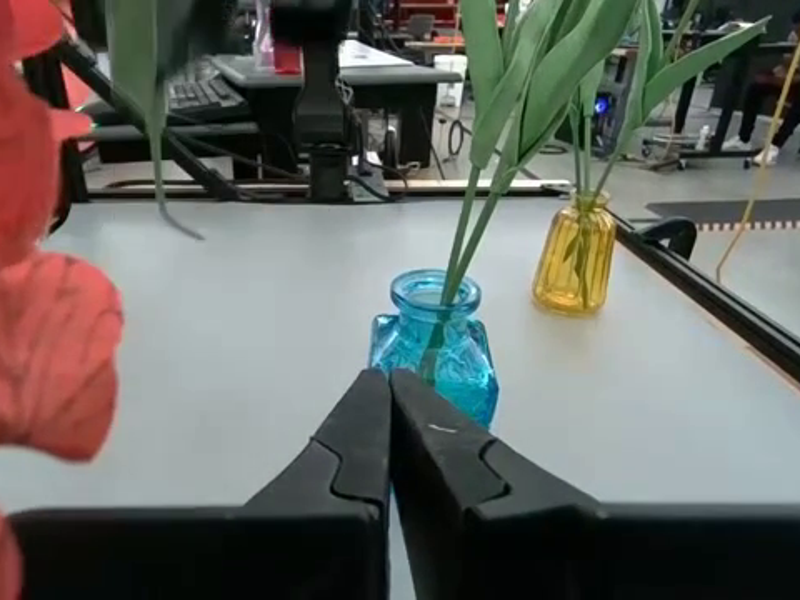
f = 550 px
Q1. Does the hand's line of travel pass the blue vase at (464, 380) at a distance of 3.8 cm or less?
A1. no

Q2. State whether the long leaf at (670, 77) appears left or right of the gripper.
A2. right

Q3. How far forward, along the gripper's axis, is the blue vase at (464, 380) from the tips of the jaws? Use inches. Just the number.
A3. 6

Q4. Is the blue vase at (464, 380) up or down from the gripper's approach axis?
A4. down

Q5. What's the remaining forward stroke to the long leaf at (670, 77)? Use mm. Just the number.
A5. 314

